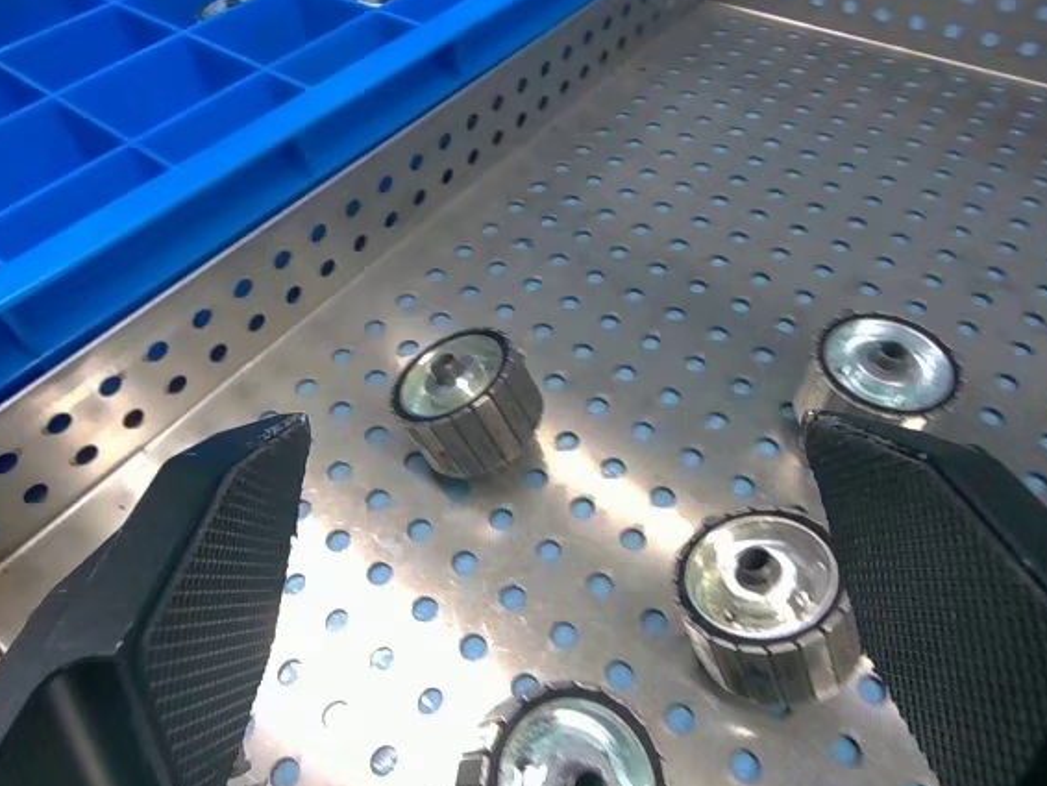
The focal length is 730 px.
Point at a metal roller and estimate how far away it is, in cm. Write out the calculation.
Position in the image: (468, 402)
Edge pixels: (417, 441), (524, 366)
Size in the image = sqrt((524 - 417)**2 + (441 - 366)**2) = 131 px
Physical size ~ 3.6 cm
Distance from the camera = focal length * physical size / size in the image = 730 * 3.6 / 131 = 20.1 cm
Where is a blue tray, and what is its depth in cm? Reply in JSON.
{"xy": [89, 137], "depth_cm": 27.3}
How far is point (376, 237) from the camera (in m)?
0.273
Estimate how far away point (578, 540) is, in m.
0.202
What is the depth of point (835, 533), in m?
0.095
